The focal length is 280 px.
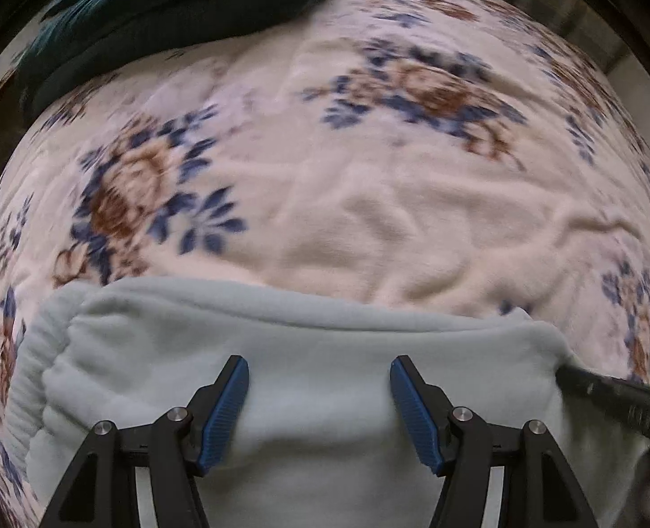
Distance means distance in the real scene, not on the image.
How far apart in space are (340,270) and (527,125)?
0.299 m

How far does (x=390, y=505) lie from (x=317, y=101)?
0.989ft

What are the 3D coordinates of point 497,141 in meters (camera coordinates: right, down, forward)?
(0.176, -0.130, 0.224)

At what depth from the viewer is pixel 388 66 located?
0.255m

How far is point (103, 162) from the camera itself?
0.217m

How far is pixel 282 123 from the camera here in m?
0.222

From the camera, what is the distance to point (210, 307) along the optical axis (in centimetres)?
11.4

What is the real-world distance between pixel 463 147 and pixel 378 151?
86 millimetres

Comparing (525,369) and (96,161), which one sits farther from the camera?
(96,161)

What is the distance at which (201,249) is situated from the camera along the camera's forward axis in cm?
18.2

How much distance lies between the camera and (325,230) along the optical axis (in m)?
0.185

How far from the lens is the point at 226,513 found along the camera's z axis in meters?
0.080

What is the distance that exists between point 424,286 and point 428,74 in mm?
259

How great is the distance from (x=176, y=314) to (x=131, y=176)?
18.7cm

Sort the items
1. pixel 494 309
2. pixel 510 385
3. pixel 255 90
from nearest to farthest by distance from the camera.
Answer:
1. pixel 510 385
2. pixel 494 309
3. pixel 255 90

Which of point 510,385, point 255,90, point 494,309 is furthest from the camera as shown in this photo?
point 255,90

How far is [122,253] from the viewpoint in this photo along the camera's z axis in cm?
18.3

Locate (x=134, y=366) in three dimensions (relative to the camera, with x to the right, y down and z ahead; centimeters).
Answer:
(-9.1, 4.7, 10.2)

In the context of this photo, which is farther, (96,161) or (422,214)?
(96,161)

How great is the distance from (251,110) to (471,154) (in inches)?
8.18

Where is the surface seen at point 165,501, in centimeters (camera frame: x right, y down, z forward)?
(-3.4, 5.0, 3.5)

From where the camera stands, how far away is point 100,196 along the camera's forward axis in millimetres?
203
